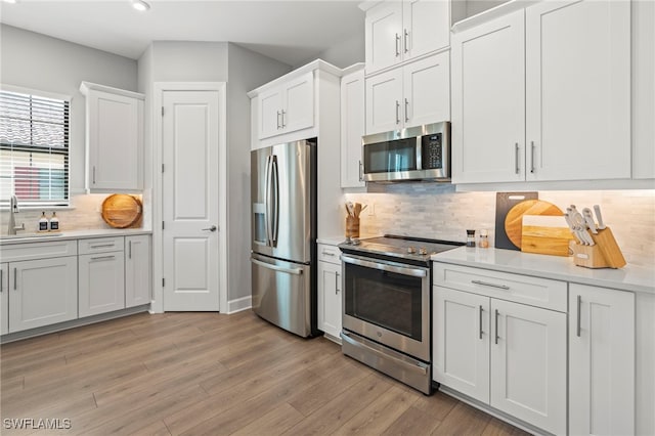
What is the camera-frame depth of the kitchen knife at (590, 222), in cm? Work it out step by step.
Edges: (585, 207), (593, 233)
Actual size across the view ≈ 15.1 cm
Size in the image = √((593 - 585)² + (233 - 207)²) = 27 px
Focal length ≈ 320 px
Distance = focal length · actual size / size in the image = 320 · 15.1 / 27 = 179.0 cm
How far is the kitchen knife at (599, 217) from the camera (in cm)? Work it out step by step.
Edges: (596, 204), (601, 229)
Actual size across the view ≈ 13.9 cm
Size in the image = √((601 - 596)² + (229 - 204)²) = 25 px
Distance = focal length · actual size / size in the image = 320 · 13.9 / 25 = 177.9 cm
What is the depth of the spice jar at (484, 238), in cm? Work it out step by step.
Edges: (484, 229), (484, 248)
Actual size across the view ≈ 14.3 cm
Size in the image = 248 - 229 = 19 px
Distance = focal length · actual size / size in the image = 320 · 14.3 / 19 = 240.8 cm
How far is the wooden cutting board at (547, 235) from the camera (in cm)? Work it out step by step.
Edges: (521, 236), (574, 237)
Actual size across the view ≈ 34.1 cm
Size in the image = √((574 - 521)² + (237 - 236)²) = 53 px
Distance = focal length · actual size / size in the image = 320 · 34.1 / 53 = 205.9 cm
